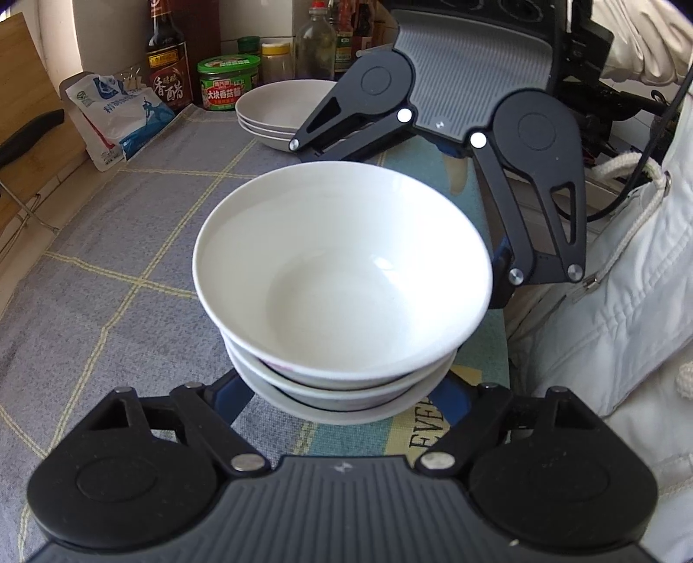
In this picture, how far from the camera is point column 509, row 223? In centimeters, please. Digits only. 13.1
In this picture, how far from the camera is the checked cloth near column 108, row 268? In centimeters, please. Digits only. 21.9
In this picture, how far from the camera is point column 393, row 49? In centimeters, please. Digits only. 14.2
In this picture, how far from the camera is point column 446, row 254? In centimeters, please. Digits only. 13.9
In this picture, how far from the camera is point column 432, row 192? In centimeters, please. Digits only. 14.1
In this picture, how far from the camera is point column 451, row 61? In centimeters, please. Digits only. 12.7
